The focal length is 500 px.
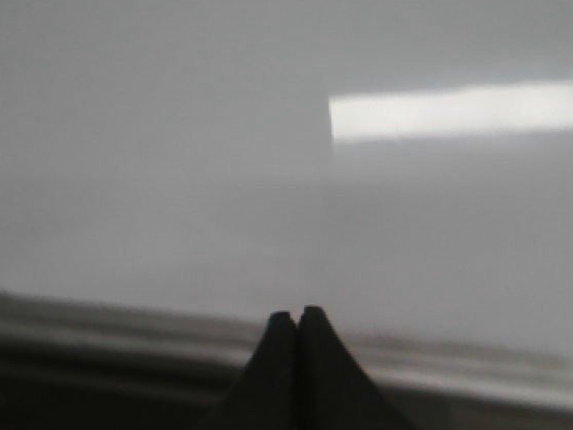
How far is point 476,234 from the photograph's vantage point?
0.645ft

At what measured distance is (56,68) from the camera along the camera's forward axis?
273 mm

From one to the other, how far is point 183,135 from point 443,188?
0.404 ft

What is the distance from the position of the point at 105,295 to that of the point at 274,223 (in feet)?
0.272

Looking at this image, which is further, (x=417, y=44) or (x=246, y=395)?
(x=417, y=44)

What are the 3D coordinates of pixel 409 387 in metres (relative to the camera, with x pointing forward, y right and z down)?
(0.188, 0.046, 0.065)

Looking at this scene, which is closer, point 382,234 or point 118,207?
point 382,234

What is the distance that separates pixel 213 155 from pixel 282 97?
0.042m

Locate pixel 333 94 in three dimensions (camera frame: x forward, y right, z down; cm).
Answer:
(22.7, 2.1, -5.5)

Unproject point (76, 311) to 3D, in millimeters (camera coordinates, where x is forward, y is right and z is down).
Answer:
(229, -94, 43)

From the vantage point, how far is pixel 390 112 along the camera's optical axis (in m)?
0.217

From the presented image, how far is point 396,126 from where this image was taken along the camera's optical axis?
215mm

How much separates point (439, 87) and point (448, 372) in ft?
0.382

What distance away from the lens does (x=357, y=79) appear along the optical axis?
226 millimetres

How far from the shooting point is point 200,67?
25.1 cm

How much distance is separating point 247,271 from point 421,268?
73 mm

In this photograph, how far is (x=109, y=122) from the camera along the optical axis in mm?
255

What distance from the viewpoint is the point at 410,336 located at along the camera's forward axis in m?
0.195

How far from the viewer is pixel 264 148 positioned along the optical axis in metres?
0.229

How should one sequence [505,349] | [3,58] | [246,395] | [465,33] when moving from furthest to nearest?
[3,58] > [465,33] > [505,349] > [246,395]

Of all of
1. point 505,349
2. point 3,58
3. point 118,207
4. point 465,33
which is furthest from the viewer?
point 3,58

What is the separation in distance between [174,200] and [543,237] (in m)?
0.157

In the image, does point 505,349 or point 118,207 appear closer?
point 505,349
